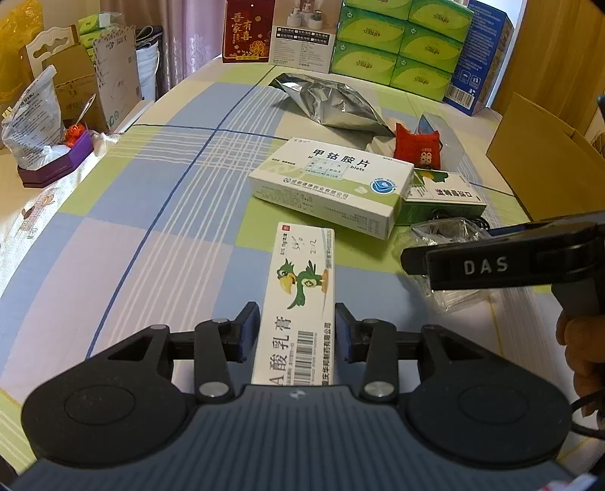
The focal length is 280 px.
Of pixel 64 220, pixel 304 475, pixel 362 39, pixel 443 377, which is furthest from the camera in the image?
pixel 362 39

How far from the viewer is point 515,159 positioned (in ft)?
1.056

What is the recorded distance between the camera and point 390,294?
19.7 cm

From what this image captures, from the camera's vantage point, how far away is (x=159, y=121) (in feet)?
1.075

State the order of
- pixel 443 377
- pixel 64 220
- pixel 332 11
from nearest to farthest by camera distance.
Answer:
1. pixel 443 377
2. pixel 64 220
3. pixel 332 11

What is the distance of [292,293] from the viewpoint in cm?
15.0

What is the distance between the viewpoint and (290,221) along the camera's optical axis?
23.3 centimetres

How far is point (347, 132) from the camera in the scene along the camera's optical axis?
352 millimetres

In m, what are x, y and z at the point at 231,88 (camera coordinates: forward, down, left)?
(0.416, -0.255, 0.109)

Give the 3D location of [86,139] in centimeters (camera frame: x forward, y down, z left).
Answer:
(69.1, -33.0, 68.9)

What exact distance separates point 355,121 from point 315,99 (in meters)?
0.073

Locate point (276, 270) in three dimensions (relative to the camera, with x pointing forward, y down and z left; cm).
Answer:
(15.9, 1.7, 1.2)

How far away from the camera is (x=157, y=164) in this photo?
0.875 feet

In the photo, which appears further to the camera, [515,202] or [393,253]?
[515,202]

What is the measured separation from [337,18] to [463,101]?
0.335 m

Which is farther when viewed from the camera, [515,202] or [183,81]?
[183,81]

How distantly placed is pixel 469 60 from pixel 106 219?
0.706 metres

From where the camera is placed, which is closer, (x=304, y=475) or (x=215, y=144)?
(x=304, y=475)

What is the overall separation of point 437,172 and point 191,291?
10.32 inches

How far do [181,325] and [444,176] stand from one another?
280mm

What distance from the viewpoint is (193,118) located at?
13.27 inches

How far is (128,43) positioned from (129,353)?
1351 millimetres

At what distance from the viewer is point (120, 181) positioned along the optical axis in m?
0.242
